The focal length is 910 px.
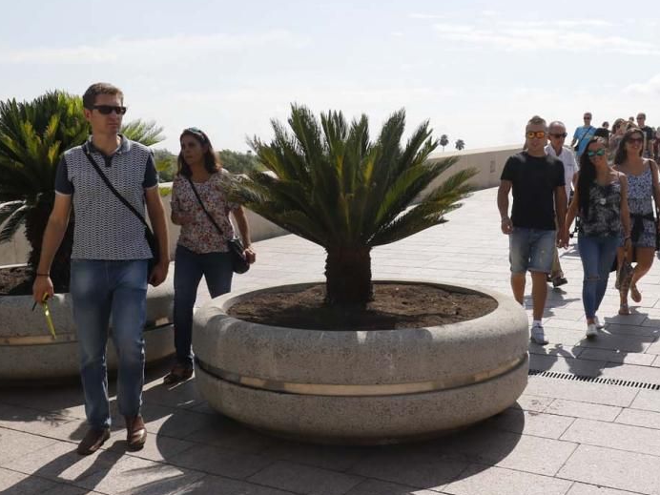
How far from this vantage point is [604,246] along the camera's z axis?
7260 mm

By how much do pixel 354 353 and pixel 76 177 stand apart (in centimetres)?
178

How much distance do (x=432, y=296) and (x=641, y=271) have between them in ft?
9.98

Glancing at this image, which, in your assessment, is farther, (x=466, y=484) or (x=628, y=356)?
(x=628, y=356)

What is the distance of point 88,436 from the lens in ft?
16.4

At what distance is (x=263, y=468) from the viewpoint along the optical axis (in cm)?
465

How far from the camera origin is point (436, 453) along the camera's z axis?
4818mm

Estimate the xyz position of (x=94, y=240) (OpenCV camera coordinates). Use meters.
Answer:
(-1.27, -0.04, 4.95)

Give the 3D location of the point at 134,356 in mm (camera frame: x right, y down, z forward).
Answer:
(-1088, 604, 5063)

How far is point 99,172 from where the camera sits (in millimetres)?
4963

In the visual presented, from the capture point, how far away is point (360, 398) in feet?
15.3

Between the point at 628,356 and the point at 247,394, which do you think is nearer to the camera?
the point at 247,394

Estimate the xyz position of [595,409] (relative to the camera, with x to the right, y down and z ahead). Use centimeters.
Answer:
(162, 99, 552)

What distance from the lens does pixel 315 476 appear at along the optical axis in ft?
14.9

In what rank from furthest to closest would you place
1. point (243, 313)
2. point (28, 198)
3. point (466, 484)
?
point (28, 198)
point (243, 313)
point (466, 484)

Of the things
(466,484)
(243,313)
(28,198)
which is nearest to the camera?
(466,484)

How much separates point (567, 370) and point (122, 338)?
317 centimetres

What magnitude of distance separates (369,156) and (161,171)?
2.35 m

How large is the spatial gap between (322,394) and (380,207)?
1444mm

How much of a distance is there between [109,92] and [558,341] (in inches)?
163

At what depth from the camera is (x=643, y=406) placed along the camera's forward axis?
5567 millimetres

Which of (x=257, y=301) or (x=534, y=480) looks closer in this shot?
(x=534, y=480)

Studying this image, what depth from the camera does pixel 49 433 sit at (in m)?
5.34
